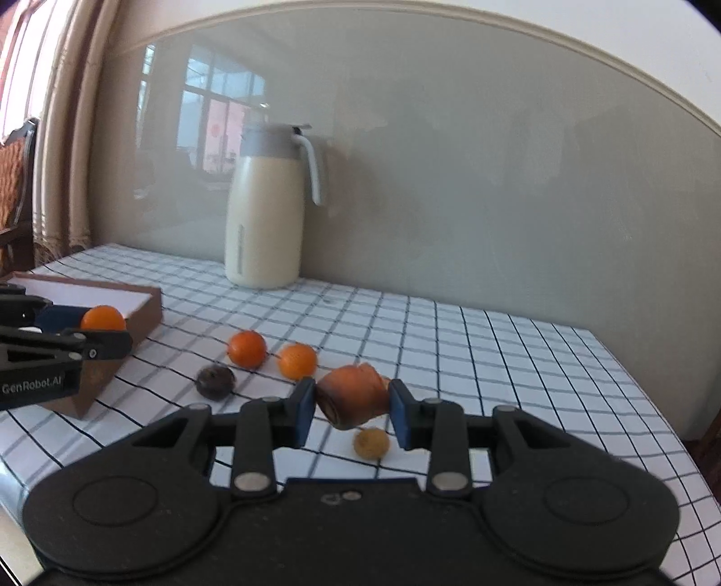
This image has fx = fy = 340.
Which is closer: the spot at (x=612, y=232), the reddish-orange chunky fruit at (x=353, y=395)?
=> reddish-orange chunky fruit at (x=353, y=395)
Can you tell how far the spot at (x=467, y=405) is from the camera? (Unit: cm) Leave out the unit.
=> 32.7
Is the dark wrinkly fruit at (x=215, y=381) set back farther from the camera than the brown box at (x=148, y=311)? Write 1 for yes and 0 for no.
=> 0
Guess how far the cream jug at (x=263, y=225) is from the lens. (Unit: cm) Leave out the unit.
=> 50.9
